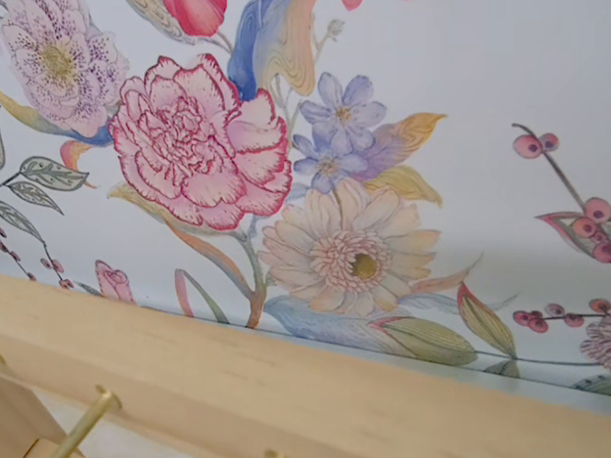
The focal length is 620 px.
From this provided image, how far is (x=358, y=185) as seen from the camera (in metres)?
0.398

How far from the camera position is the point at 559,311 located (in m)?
0.391

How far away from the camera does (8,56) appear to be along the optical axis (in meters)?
0.464

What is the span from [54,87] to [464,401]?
0.450m

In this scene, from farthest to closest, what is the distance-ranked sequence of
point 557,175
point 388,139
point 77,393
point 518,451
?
1. point 388,139
2. point 557,175
3. point 77,393
4. point 518,451

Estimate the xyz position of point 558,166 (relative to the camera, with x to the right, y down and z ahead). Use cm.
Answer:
(12.1, -2.6, 34.1)

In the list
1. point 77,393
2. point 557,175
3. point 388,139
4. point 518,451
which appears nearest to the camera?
point 518,451

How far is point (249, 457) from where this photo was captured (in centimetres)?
9.9

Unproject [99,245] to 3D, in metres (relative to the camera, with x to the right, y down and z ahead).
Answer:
(-0.199, 0.015, 0.564)

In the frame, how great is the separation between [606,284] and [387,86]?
15.6 cm

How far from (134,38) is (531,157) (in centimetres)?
24.6

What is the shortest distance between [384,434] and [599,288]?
321 mm

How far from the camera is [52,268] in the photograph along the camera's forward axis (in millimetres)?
633

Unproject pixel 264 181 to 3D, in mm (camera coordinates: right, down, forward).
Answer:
(-32, -28, 427)

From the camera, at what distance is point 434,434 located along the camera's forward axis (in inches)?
3.29

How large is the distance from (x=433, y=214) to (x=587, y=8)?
0.414 ft

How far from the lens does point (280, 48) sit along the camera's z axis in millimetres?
365

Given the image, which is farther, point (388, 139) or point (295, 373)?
point (388, 139)

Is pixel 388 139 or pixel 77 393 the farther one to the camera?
pixel 388 139

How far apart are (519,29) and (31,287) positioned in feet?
0.832

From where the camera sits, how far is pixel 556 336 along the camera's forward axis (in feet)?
1.319

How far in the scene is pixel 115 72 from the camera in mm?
428
